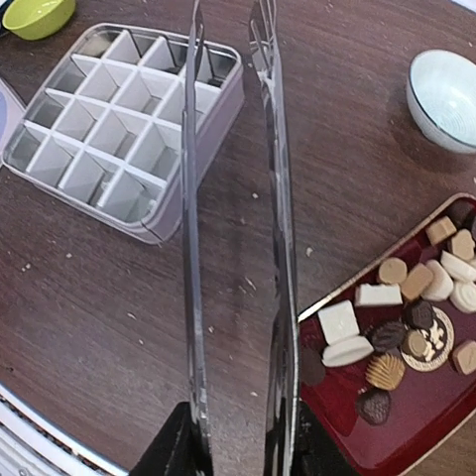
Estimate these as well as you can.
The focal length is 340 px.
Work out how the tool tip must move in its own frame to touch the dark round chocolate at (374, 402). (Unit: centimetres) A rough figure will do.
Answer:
right: 11, down: 12, forward: 9
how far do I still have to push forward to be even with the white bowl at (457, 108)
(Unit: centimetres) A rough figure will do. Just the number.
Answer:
25
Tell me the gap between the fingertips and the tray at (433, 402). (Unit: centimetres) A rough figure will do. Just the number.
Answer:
24
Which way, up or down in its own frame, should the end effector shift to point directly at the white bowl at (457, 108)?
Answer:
up
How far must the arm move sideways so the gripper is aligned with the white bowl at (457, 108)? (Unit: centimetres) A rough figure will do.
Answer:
right: 22
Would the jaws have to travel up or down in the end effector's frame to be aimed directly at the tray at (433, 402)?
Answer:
down
